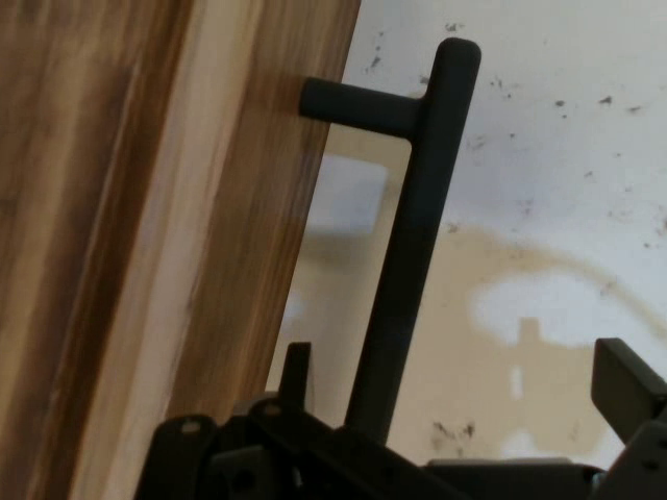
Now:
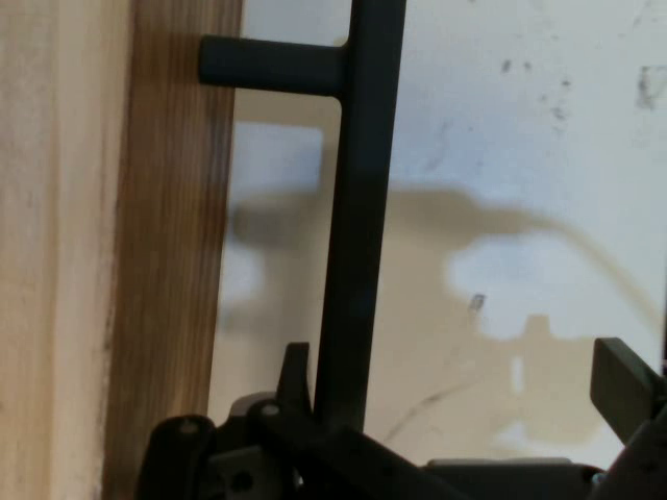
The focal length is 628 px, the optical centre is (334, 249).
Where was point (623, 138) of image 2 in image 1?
out of view
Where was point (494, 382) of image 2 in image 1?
out of view
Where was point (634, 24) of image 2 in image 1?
out of view
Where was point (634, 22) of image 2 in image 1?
out of view
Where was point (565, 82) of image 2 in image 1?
out of view
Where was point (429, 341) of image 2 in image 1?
out of view
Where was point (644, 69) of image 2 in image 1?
out of view
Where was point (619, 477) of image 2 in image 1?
on the gripper
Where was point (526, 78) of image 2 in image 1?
out of view
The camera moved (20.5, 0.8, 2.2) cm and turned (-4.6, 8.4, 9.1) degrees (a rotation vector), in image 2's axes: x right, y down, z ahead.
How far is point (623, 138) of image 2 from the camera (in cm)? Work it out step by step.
Match in image 1: out of view, so can't triangulate
Depth ≈ 23.5 cm
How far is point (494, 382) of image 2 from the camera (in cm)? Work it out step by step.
Match in image 1: out of view, so can't triangulate
Depth ≈ 24.2 cm
